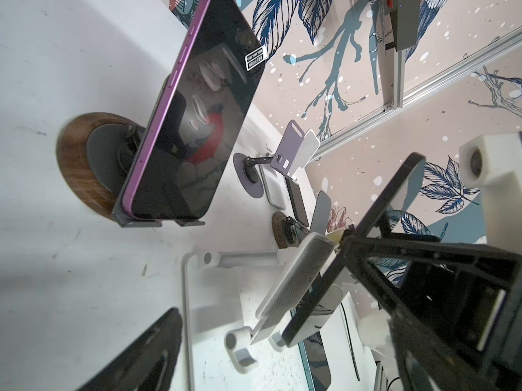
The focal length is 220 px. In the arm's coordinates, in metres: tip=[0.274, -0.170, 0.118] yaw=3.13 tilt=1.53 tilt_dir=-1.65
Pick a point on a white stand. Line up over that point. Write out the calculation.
White stand: at (295, 282)
Going straight down, the gripper lands at: (121, 377)
Offset right in the image ≈ 0.042 m
Offset up in the image ≈ 0.050 m
Image right, in the arm's axes = (cos(yaw), sin(yaw)) = (cos(3.13), sin(3.13)) = (-1.000, 0.012)
Image up, in the arm's axes = (-sin(yaw), cos(yaw)) = (-0.012, -1.000)
Move = offset right × image right + offset up × image up = 0.042 × (-1.000, 0.012) + 0.050 × (-0.012, -1.000) = (-0.043, -0.049) m
Goal = tip + move = (0.274, -0.170) + (-0.043, -0.049) = (0.231, -0.219) m
Length of the move = √((-0.043)² + (-0.049)²) = 0.065 m
Lined up before moving (within 0.02 m)? 0.065 ≥ 0.02, so no
